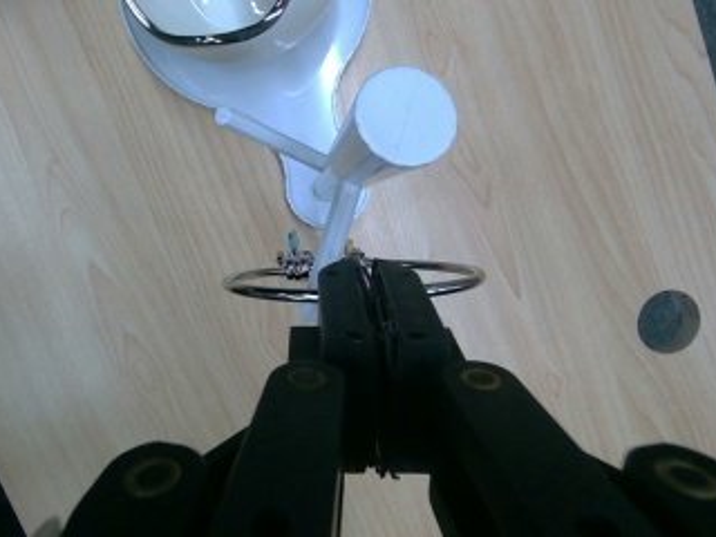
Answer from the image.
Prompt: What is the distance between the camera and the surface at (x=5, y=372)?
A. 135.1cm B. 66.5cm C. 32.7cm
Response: C

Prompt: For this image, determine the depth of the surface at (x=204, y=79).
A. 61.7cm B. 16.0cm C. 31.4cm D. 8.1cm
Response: C

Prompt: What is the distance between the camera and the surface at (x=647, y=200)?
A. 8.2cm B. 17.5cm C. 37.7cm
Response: C

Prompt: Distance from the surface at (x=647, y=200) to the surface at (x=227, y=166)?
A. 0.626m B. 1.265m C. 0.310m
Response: C

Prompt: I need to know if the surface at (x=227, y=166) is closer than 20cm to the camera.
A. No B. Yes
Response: A

